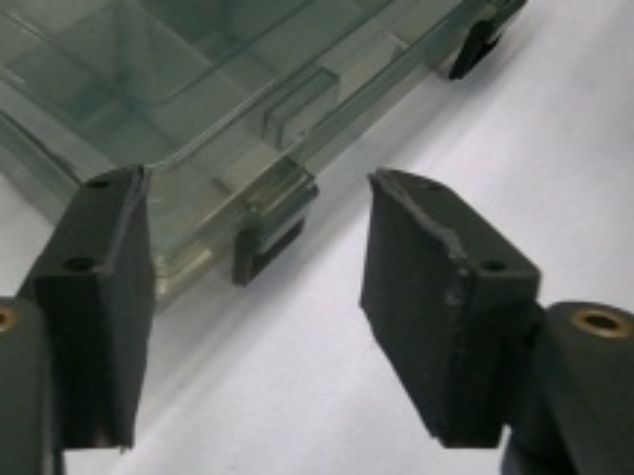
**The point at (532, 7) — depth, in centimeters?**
The depth is 27.9 centimeters.

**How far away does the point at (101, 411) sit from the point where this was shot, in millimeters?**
Looks like 83 millimeters.

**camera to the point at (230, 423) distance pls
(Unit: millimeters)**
Approximately 162 millimeters.

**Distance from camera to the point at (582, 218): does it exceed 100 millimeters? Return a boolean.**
true

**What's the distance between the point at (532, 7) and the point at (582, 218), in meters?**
Straight line: 0.101 meters.

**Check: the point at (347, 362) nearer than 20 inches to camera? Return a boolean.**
true

